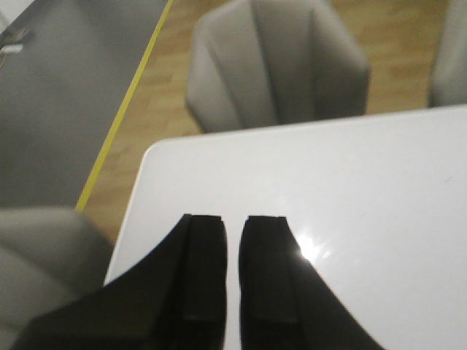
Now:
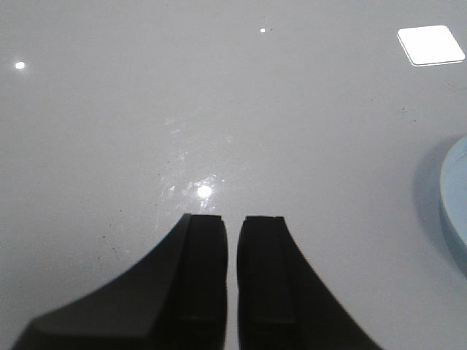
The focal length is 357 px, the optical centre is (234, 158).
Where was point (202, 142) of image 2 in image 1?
hidden
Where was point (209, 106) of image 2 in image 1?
hidden
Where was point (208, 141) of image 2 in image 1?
hidden
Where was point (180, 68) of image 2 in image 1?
hidden
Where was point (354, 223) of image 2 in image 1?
out of view
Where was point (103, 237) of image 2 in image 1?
out of view
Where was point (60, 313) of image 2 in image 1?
on the gripper
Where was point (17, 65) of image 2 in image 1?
hidden
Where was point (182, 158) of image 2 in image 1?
hidden
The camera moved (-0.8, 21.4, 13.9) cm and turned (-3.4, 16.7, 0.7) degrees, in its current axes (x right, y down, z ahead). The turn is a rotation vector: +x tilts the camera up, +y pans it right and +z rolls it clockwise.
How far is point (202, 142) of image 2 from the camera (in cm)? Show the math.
Same point in image 1: hidden, so can't triangulate
Depth by eye: about 39.6 cm
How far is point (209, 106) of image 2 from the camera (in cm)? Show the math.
Same point in image 1: hidden, so can't triangulate
Depth by eye: about 42.5 cm
